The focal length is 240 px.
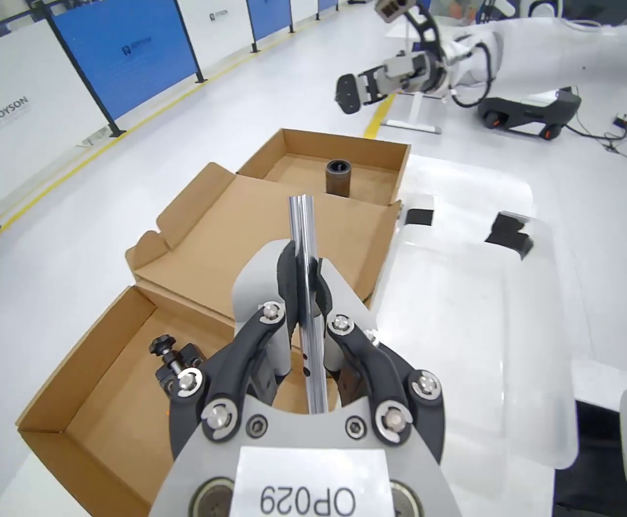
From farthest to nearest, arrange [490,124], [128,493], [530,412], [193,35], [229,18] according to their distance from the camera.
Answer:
[229,18]
[193,35]
[490,124]
[530,412]
[128,493]

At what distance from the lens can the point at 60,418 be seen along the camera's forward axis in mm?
261

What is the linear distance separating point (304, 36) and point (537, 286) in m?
5.611

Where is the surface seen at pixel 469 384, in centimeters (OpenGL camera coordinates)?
(20.7, -15.1, -28.1)

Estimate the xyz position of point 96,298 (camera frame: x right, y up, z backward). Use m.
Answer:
(-1.081, -0.187, -1.181)

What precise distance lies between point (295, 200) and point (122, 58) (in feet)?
10.654

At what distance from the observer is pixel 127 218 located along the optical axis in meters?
1.529

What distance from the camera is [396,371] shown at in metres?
0.070

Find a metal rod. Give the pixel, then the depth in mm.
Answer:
[303,221], 127 mm

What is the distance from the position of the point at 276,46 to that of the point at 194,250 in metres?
4.947

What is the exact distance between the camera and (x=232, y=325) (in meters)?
0.284

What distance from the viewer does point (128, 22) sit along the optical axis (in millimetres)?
1957

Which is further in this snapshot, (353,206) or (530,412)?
(353,206)

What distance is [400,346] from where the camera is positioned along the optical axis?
1.030ft

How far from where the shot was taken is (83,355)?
0.282 meters

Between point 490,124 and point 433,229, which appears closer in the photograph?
point 433,229

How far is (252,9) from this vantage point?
10.056 ft

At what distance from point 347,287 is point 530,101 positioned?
8.403 feet
